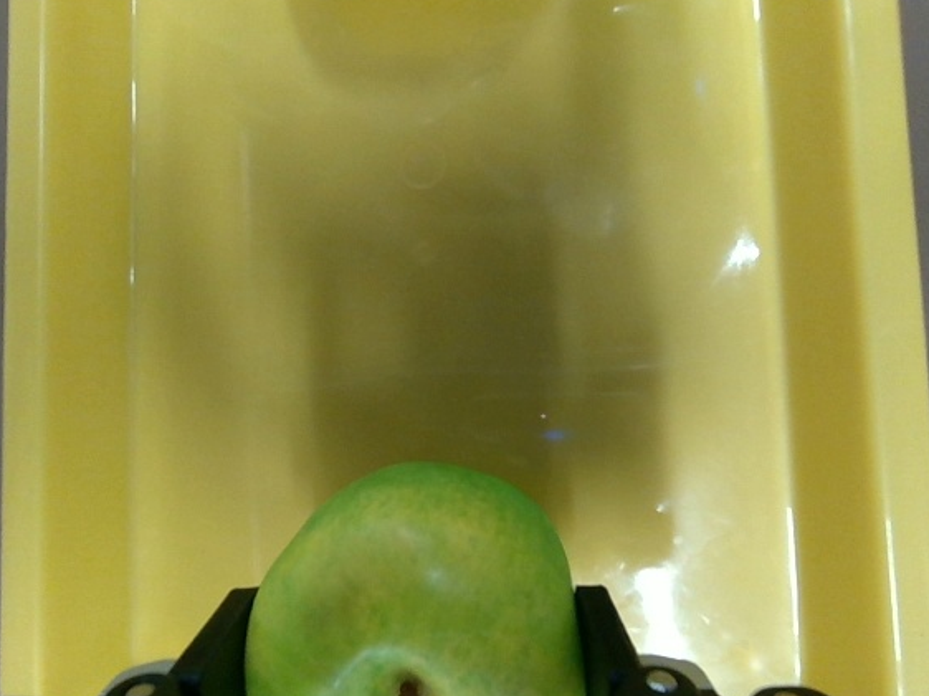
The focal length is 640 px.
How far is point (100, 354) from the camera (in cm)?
21.1
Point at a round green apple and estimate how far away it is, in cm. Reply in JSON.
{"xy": [410, 627], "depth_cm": 12.4}
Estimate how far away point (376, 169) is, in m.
0.21
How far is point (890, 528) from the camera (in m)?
0.16
